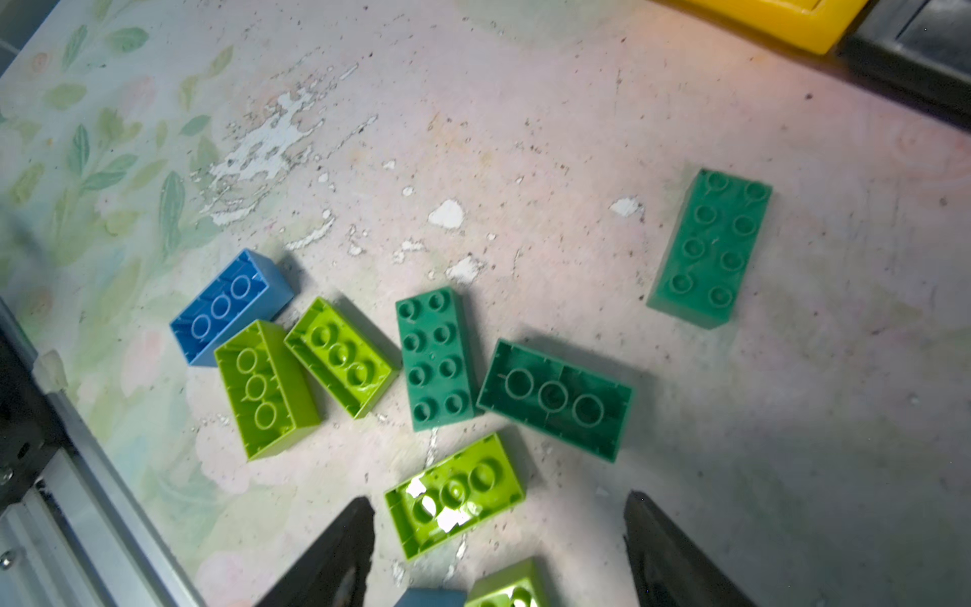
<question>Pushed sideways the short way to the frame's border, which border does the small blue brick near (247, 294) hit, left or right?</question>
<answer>left</answer>
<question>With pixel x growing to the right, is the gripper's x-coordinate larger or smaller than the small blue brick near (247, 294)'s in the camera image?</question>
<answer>larger</answer>
